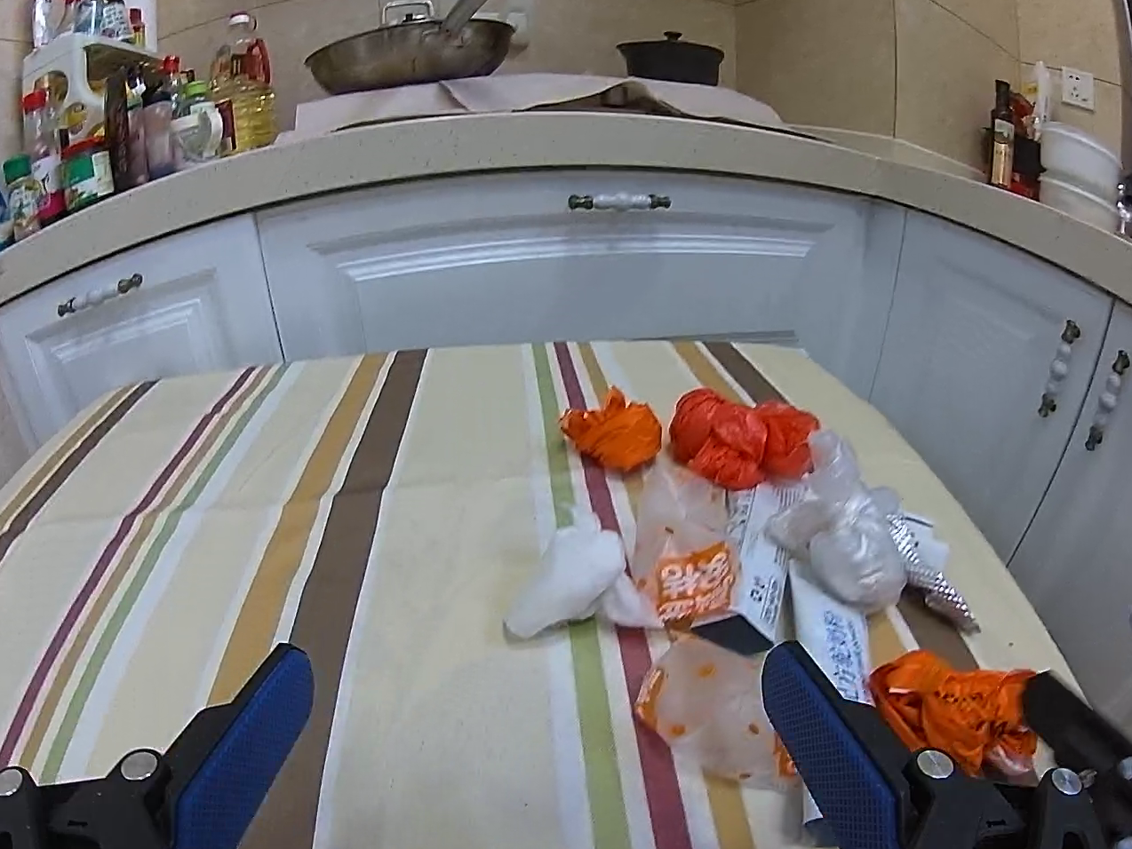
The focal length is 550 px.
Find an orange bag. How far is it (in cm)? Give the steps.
Pixel: (619, 433)
Endpoints: (580, 451), (653, 412)
Size in pixels = √((653 - 580)² + (451 - 412)²) = 83 px
True size ≈ 4.9 cm
Distance from the camera = focal length × true size / size in pixels = 550 × 4.9 / 83 = 32.5 cm
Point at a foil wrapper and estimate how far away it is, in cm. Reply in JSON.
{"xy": [940, 598], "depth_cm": 20.7}
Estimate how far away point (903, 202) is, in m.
0.539
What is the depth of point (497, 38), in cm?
57.5
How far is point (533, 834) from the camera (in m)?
0.157
